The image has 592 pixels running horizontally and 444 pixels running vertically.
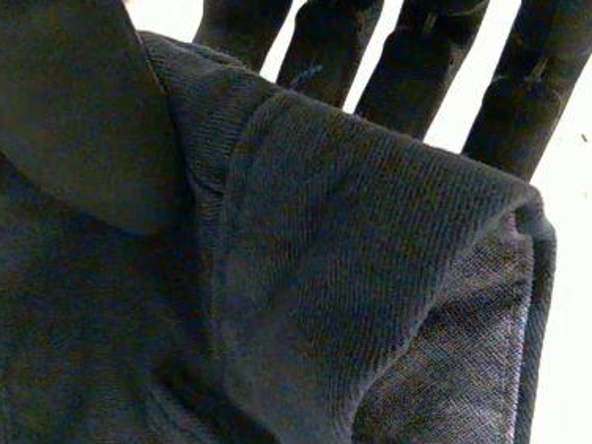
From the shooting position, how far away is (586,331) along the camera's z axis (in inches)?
24.10

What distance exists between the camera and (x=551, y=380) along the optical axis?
0.622m

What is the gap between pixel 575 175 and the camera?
0.606 meters

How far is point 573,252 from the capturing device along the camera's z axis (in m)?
0.614

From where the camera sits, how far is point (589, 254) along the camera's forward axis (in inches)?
23.95

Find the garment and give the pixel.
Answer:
(288, 403)
